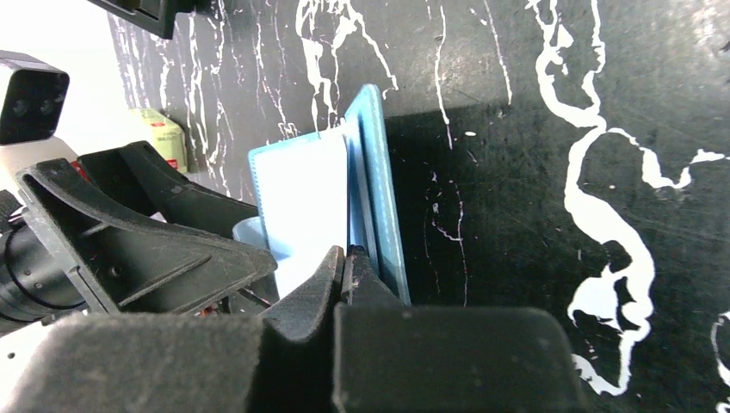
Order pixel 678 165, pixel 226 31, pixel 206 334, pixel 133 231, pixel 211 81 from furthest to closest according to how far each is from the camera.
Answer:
pixel 211 81, pixel 226 31, pixel 133 231, pixel 678 165, pixel 206 334

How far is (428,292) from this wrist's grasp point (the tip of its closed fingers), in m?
0.052

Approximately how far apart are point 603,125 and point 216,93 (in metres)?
0.301

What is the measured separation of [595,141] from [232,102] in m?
0.268

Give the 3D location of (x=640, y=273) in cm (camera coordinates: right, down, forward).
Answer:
(8.2, 1.9, 11.0)

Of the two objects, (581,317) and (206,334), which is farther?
(581,317)

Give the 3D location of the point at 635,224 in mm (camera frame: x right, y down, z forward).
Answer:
(79, 4, 108)

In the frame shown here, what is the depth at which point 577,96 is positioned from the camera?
0.372ft

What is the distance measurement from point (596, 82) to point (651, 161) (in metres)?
0.027

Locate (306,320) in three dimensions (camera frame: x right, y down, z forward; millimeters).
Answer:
(-12, 22, 76)

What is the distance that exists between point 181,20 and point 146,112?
5.93 inches

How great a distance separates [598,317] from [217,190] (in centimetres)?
33.6

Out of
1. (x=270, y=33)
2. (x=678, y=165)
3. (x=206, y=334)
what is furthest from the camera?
(x=270, y=33)

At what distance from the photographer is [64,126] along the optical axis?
2.021ft

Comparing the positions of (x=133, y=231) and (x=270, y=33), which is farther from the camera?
(x=270, y=33)

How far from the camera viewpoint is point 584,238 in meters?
0.120

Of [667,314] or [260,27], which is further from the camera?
[260,27]

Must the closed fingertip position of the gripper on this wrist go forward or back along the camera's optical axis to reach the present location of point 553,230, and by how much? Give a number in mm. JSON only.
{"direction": "back", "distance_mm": 22}

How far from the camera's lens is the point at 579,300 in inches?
4.91

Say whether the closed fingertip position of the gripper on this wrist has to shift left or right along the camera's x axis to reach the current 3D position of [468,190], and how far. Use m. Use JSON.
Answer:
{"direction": "right", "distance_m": 0.049}

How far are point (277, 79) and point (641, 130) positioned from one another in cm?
20.3

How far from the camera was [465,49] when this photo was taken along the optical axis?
0.139 meters

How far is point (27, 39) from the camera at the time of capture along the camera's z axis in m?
0.577

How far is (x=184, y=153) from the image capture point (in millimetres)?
420

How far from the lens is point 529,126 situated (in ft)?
0.413

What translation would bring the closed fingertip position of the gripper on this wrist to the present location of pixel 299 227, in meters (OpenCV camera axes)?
(-0.024, -0.009, 0.030)

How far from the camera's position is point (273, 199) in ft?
0.610
